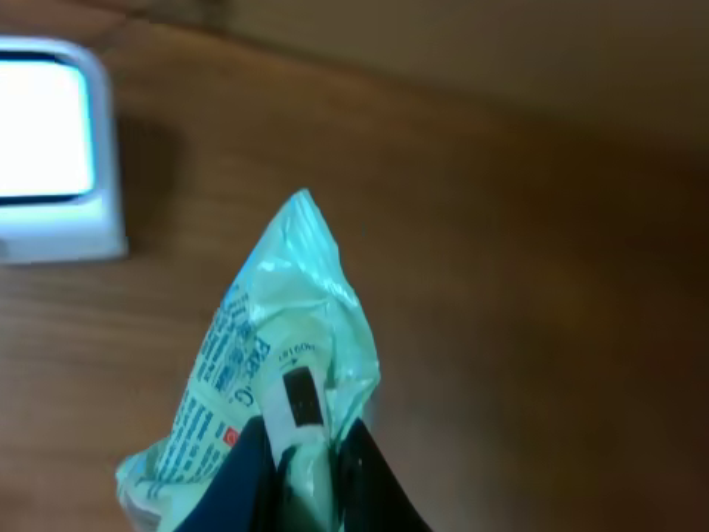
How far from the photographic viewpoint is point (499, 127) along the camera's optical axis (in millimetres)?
446

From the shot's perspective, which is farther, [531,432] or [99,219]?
[531,432]

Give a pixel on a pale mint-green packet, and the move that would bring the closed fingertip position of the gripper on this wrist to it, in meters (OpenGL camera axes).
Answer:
(272, 348), offset (-0.008, 0.018, -0.003)

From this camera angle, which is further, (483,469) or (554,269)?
(554,269)

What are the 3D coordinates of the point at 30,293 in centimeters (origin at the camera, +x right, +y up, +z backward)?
(-22.1, -1.9, -30.7)

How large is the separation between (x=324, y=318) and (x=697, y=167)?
1.802 feet

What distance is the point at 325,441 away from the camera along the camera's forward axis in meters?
0.079

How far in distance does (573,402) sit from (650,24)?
0.963 feet

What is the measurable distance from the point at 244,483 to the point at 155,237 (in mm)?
307

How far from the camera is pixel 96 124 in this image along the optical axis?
0.876ft

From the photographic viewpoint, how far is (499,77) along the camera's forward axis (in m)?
0.413

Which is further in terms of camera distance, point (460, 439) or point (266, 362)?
point (460, 439)

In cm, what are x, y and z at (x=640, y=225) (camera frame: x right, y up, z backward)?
(27.0, 3.9, -47.9)

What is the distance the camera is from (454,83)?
0.427m

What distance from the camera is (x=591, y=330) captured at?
1.456 ft

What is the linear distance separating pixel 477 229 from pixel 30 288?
0.350 meters

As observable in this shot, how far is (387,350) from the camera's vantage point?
0.381 m

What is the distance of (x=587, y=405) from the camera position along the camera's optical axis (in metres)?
0.430

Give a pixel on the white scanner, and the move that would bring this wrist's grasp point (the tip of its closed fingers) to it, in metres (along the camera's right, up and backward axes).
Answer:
[24, 147], offset (-0.178, 0.102, -0.159)
